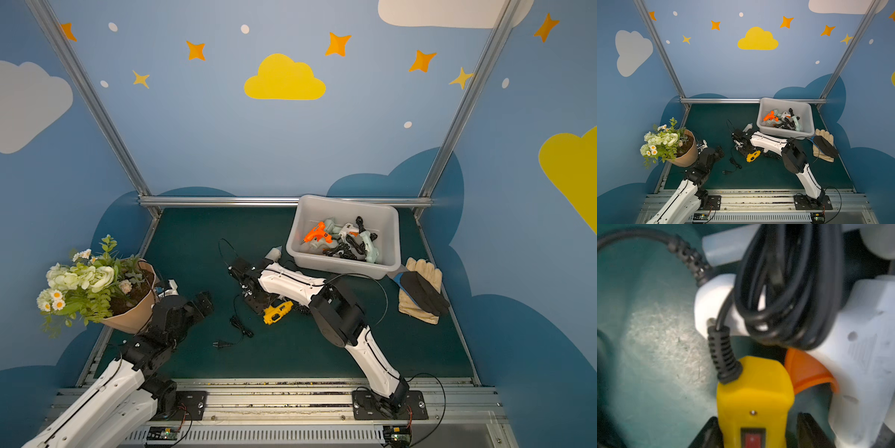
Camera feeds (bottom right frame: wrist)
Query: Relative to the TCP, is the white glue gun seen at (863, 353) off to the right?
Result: Yep.
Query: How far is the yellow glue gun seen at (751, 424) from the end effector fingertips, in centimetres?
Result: 3.0 cm.
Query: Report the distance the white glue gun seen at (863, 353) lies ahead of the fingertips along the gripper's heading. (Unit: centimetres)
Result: 0.5 cm.
